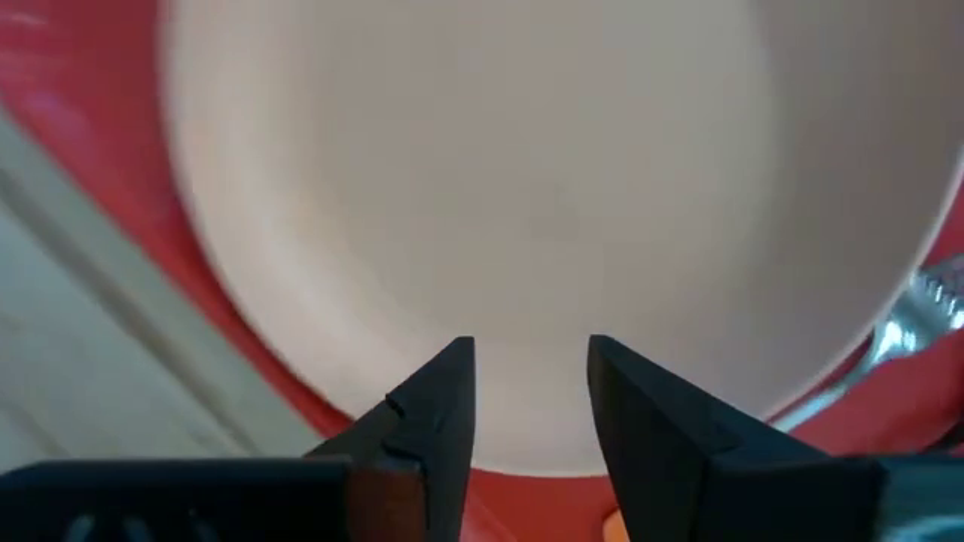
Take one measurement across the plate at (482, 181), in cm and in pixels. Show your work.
Real span: about 24.8 cm
Edge pixels: (201, 237), (933, 237)
Span in the image = 933 - 201 = 732 px
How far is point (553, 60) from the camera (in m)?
0.179
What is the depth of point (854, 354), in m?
0.185
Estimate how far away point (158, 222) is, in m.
0.208
